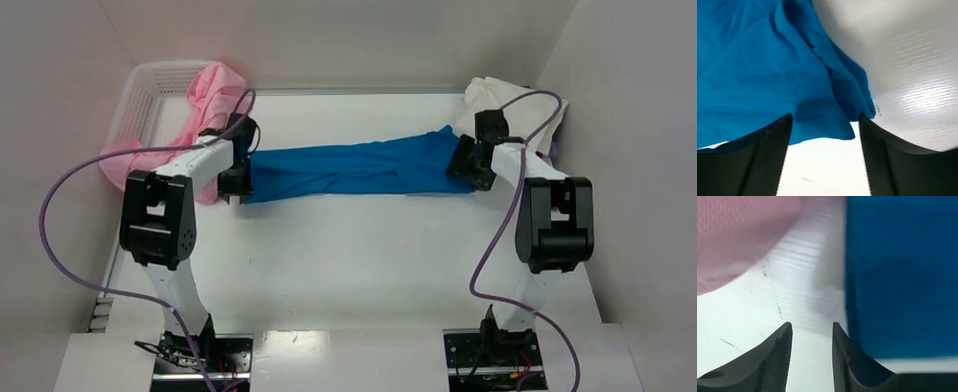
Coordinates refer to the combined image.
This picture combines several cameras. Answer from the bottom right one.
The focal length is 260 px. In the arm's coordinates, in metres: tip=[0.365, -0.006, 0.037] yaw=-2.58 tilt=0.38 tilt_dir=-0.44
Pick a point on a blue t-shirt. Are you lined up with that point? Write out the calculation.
Blue t-shirt: pixel (937, 243)
Going straight down, the gripper lands at: (820, 302)
Error right in the image ~ 0.061 m
Error up in the image ~ 0.050 m
Image right, in the arm's axes = (cos(yaw), sin(yaw)) = (cos(-2.58), sin(-2.58)) = (-0.846, -0.533)
Image up, in the arm's axes = (-sin(yaw), cos(yaw)) = (0.533, -0.846)
Move = error right * image right + error up * image up = 0.061 * (-0.846, -0.533) + 0.050 * (0.533, -0.846) = (-0.025, -0.075) m
Target = tip + move = (0.365, -0.006) + (-0.025, -0.075) = (0.340, -0.081) m
Distance to move = sqrt((-0.025)**2 + (-0.075)**2) = 0.079 m
Lined up (within 0.02 m)? 0.079 >= 0.02, so no
